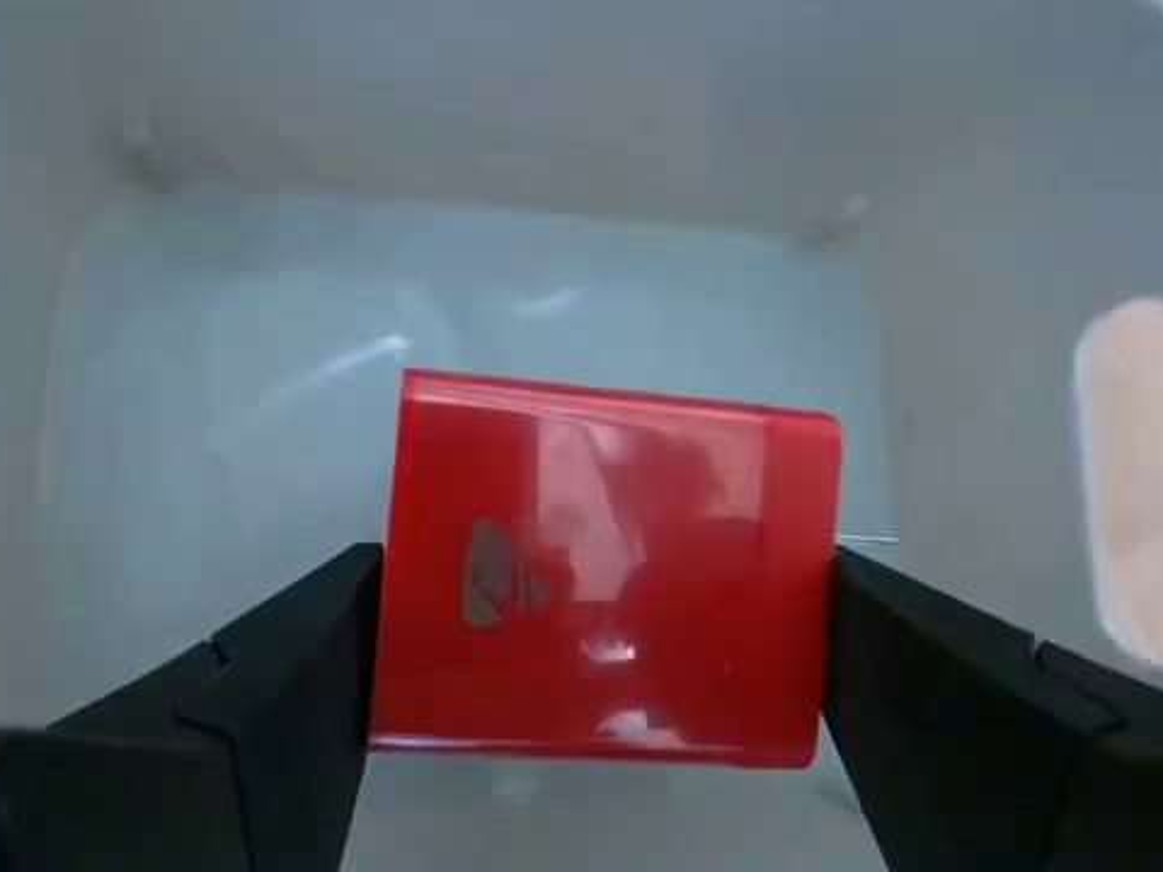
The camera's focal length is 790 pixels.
Teleop here, how wide is the red block @ column 611, row 531 so I can set the jaws? Measure in inches.
Answer:
2
Quick one: depth of the red block @ column 611, row 531? Measure in inches.
Answer:
3
